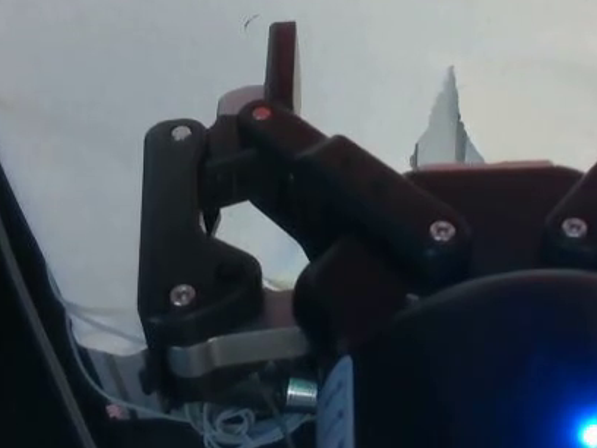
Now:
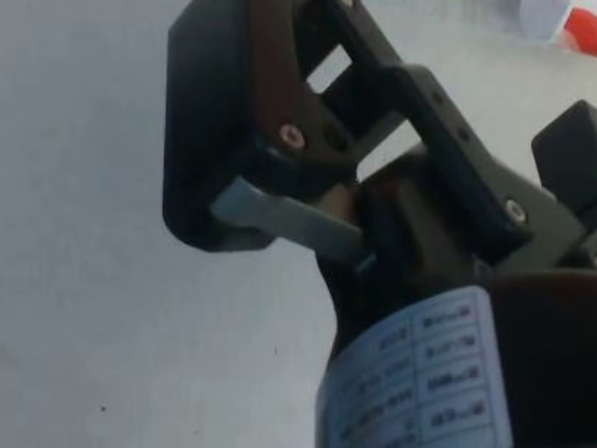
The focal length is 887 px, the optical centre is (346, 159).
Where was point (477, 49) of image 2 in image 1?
out of view
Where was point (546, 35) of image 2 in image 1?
out of view
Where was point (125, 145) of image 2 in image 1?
out of view
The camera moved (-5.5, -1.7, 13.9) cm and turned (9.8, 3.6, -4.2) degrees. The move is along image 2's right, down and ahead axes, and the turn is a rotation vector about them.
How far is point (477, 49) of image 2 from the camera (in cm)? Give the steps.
In image 1: out of view, so can't triangulate
Depth by eye ≈ 45.5 cm
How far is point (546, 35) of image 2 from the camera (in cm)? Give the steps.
In image 1: out of view, so can't triangulate
Depth by eye ≈ 38.8 cm
